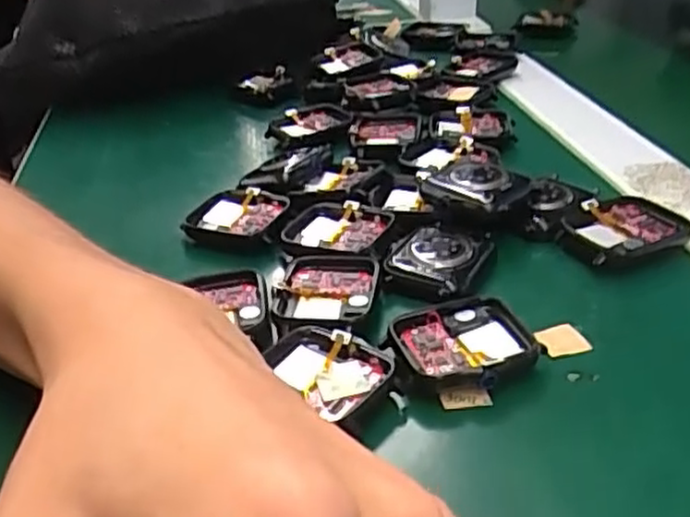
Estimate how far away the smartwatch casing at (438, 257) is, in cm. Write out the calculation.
Edges: (383, 260), (488, 260)
True size ≈ 4.1 cm
Apparent size = 488 − 383 = 105 px
Focal length ≈ 720 px
Depth = focal length × true size / apparent size = 720 × 4.1 / 105 = 28.1 cm
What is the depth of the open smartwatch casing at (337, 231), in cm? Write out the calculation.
Edges: (281, 231), (391, 231)
True size ≈ 4.6 cm
Apparent size = 391 − 281 = 110 px
Depth = focal length × true size / apparent size = 720 × 4.6 / 110 = 30.1 cm
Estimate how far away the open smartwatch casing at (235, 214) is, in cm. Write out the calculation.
Edges: (183, 220), (285, 220)
True size ≈ 4.6 cm
Apparent size = 285 − 183 = 102 px
Depth = focal length × true size / apparent size = 720 × 4.6 / 102 = 32.5 cm
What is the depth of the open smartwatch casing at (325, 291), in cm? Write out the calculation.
Edges: (271, 291), (378, 291)
True size ≈ 4.0 cm
Apparent size = 378 − 271 = 107 px
Depth = focal length × true size / apparent size = 720 × 4.0 / 107 = 26.9 cm
